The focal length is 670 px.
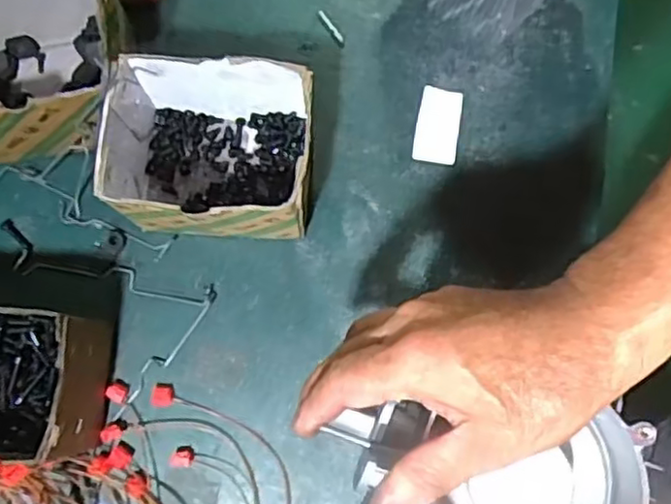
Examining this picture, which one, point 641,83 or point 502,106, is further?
point 641,83

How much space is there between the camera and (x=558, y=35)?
1.880 feet

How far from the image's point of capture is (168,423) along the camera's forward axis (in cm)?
52.1

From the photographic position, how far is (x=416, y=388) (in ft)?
0.95

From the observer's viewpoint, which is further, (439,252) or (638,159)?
(638,159)

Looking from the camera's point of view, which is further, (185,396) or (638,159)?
(638,159)

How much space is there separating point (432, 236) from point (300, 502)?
23.2cm

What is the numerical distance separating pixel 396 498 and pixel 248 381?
248 millimetres

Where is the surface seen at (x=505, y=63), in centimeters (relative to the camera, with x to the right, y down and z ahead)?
(14.5, -16.1, 57.2)

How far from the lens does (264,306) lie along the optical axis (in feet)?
1.77

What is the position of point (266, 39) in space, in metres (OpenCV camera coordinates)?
(-0.060, -0.183, 0.578)

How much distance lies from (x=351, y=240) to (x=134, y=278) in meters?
0.18

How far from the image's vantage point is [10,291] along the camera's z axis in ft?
1.75

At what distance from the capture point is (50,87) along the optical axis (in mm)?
560

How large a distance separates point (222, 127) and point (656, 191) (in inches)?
14.28

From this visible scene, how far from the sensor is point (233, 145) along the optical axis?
55.3 centimetres

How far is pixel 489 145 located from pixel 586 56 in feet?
0.39

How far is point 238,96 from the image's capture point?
1.719ft

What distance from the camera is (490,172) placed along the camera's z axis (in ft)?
1.81

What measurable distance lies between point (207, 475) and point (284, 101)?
0.973ft

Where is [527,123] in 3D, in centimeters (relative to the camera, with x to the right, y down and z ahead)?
(16.2, -10.8, 56.3)
